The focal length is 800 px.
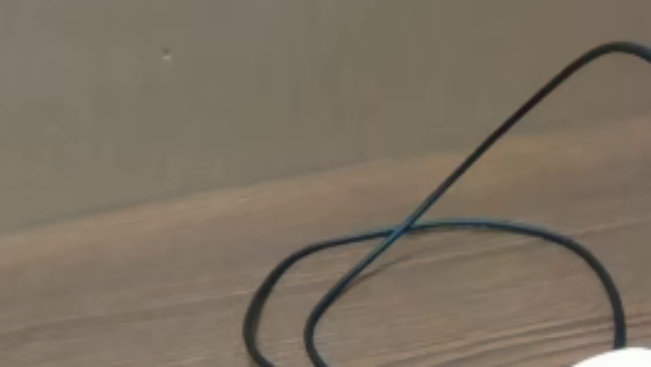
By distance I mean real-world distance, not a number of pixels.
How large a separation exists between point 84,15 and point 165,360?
27.6 centimetres

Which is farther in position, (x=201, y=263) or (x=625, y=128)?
(x=625, y=128)

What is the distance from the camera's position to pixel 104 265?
1.761ft

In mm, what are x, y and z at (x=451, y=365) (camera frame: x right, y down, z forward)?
(61, 91, 404)

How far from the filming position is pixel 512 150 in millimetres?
634

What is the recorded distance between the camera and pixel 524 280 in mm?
466

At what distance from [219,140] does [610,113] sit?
32.0cm

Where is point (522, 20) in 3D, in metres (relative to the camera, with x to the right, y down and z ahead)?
(0.149, -0.125, 0.640)

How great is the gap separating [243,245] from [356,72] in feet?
0.57

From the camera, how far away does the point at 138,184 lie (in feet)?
2.05

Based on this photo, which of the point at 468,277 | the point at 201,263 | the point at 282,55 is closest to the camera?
the point at 468,277

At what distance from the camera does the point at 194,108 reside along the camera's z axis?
24.09 inches

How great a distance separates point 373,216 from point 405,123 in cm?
11.9

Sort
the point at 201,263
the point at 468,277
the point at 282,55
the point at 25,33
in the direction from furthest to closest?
1. the point at 282,55
2. the point at 25,33
3. the point at 201,263
4. the point at 468,277

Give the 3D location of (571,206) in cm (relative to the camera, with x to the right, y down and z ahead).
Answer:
(15.8, 1.6, 54.1)

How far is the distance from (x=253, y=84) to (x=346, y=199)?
0.12 meters

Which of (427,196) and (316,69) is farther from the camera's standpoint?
(316,69)

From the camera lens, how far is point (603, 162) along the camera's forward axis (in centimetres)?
59.7

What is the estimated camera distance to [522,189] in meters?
0.57

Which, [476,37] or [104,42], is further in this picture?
[476,37]

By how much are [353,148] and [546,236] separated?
19.3 centimetres

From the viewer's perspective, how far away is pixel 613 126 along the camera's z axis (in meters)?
0.66

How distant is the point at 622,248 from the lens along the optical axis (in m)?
0.49
